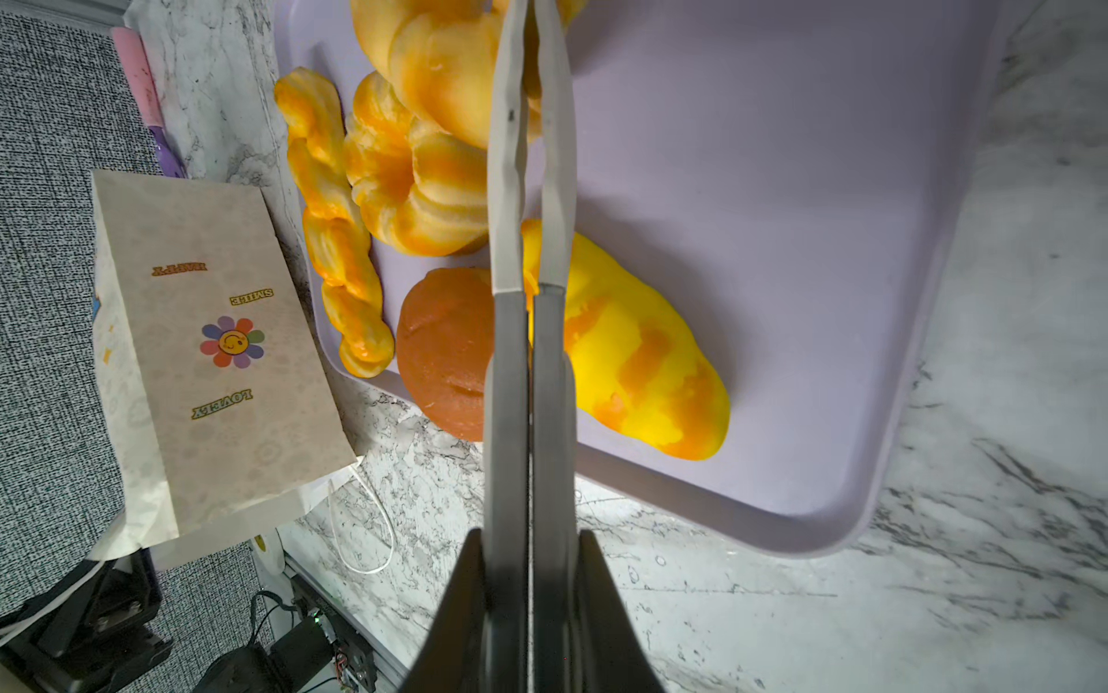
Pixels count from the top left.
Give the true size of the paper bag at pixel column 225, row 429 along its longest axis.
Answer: 26.6 centimeters.
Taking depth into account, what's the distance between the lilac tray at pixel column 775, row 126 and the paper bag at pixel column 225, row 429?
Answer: 37.2 centimeters.
